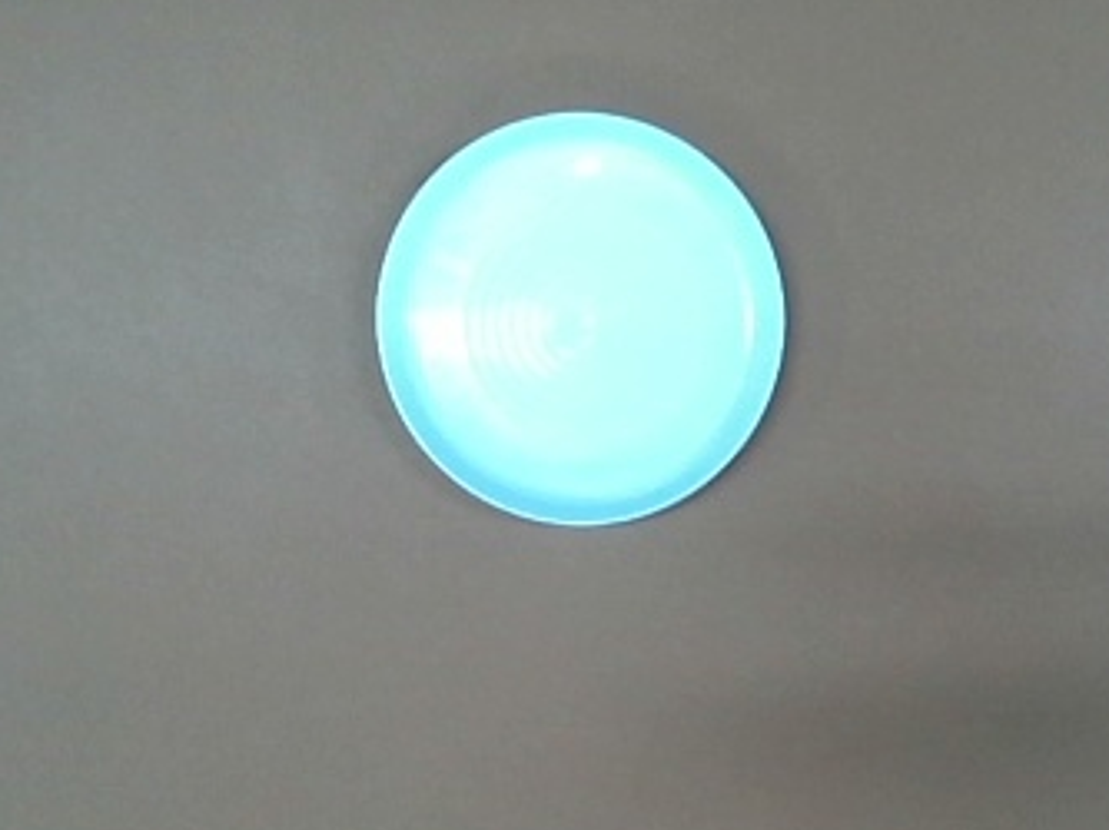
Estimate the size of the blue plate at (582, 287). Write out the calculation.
Real size ≈ 18.4 cm
Edges: (581, 114), (581, 522)
Apparent size = 522 − 114 = 408 px
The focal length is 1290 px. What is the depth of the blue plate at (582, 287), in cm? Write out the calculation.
Depth = focal length × real size ÷ apparent size = 1290 × 18.4 ÷ 408 = 58.2 cm
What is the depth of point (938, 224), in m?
0.603
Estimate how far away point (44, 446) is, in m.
0.601
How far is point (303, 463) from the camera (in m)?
0.606
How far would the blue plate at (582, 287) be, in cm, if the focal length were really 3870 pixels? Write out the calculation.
Depth = focal length × real size ÷ apparent size = 3870 × 18.4 ÷ 408 = 174.5 cm
